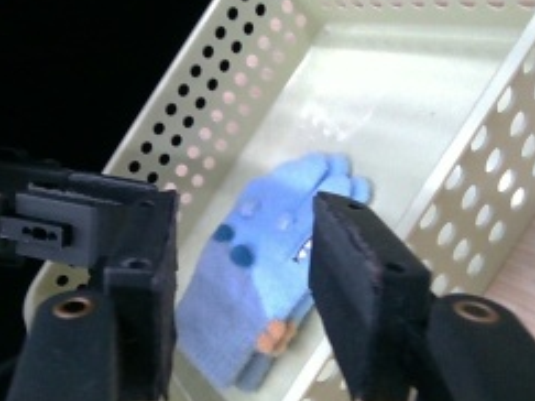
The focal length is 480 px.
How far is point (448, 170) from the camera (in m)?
0.14
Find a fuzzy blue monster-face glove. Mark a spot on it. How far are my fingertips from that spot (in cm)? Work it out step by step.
Where the fingertips would meet: at (235, 221), depth ~ 11.2 cm
Fuzzy blue monster-face glove: at (245, 305), depth ~ 24.9 cm
Ahead = object depth - fingertip depth = 24.9 - 11.2 = 13.7 cm
Right of the fingertips ~ 1.6 cm
Down from the fingertips ~ 5.1 cm
Straight-line distance = sqrt(ahead**2 + right**2 + down**2) = sqrt(13.7**2 + 1.6**2 + 5.1**2) = 14.7 cm
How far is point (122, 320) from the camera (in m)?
0.07
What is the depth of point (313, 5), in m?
0.33
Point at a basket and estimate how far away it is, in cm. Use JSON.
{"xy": [439, 64], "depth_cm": 26.0}
